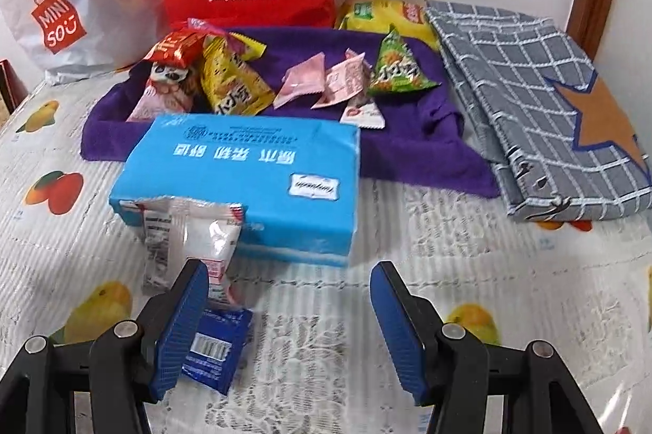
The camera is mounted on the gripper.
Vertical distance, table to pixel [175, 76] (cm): 5.5
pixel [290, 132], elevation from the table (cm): 6.1
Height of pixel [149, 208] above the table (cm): 5.4
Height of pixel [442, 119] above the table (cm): 3.5
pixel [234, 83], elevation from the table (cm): 4.4
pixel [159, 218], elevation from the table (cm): 5.1
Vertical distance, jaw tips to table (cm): 7.3
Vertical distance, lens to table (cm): 19.5
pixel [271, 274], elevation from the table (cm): 0.0
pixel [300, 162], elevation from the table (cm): 5.9
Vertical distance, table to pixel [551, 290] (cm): 0.0
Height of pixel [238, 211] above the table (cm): 5.7
